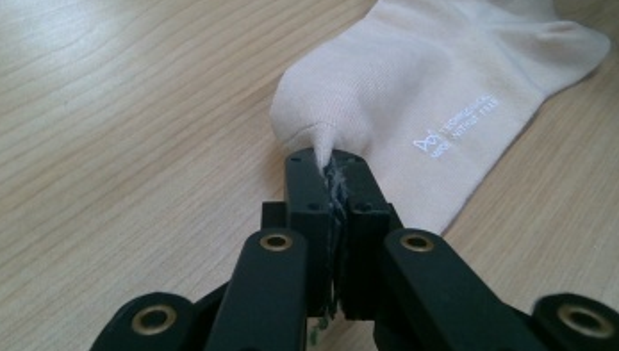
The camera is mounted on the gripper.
Estimate the camera's range to the surface at (91, 54).
[A] 148 mm [B] 95 mm
A
Is the surface at (616, 173) or is the surface at (181, 244) the farther one from the camera?
[A] the surface at (181, 244) [B] the surface at (616, 173)
B
is the surface at (441, 9) further away than 78 mm from cam
[A] No [B] Yes
B
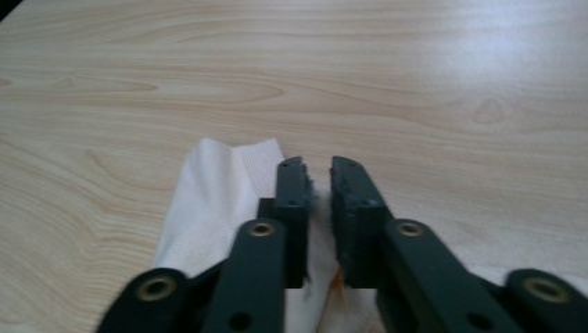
Estimate the camera's range to the surface at (448, 83).
[A] 148 mm [B] 72 mm [C] 17 mm [D] 34 mm
A
Is the surface at (425, 56) or is the surface at (210, 71) the farther one from the camera?
[A] the surface at (425, 56) [B] the surface at (210, 71)
B
is the surface at (207, 107) further away than 270 mm from cam
[A] Yes [B] No
B
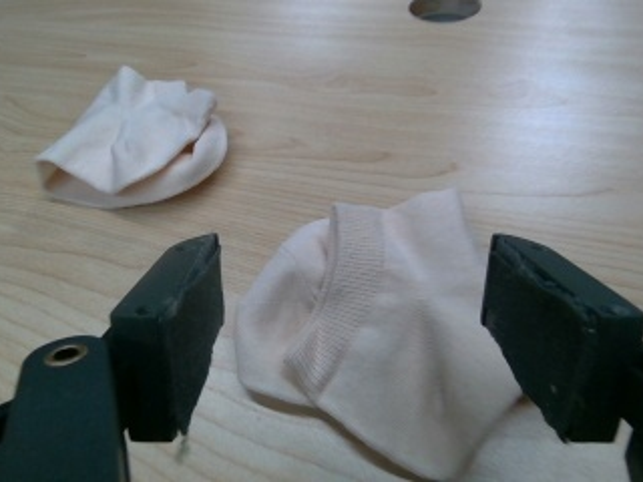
Estimate the camera's range to the surface at (199, 462).
[A] 71 mm [B] 140 mm [C] 36 mm [D] 19 mm
B
Is the surface at (404, 398) or is the surface at (135, 310) the farther one from the camera?
[A] the surface at (404, 398) [B] the surface at (135, 310)
A
is the surface at (260, 390) further away than 240 mm from cam
[A] Yes [B] No
B
